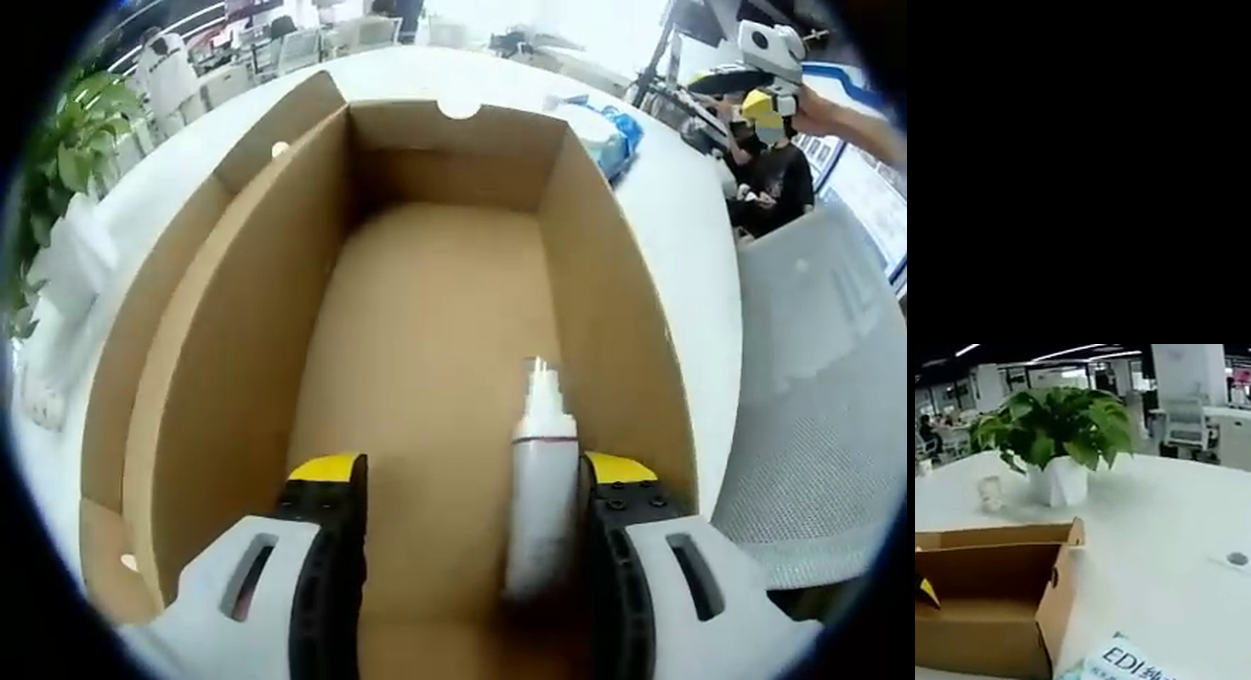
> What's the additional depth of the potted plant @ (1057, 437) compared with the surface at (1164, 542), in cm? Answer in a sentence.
Depth difference is 12 centimetres.
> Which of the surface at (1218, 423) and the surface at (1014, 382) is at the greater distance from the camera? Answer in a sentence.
It would be the surface at (1014, 382).
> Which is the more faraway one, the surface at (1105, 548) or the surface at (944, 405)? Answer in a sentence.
The surface at (944, 405) is farther.
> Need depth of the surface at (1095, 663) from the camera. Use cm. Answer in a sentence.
The surface at (1095, 663) sits about 25 centimetres away.
